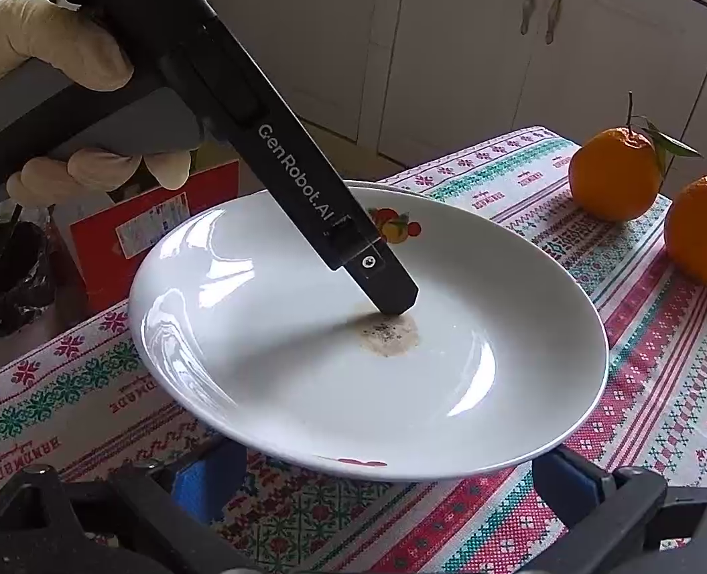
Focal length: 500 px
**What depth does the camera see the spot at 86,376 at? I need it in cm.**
22.1

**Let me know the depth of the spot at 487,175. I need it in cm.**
40.5

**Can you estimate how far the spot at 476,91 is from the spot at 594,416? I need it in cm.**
104.2

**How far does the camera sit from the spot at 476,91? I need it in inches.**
43.7

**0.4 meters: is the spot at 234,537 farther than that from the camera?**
No.

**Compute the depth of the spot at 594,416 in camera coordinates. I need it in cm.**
23.4

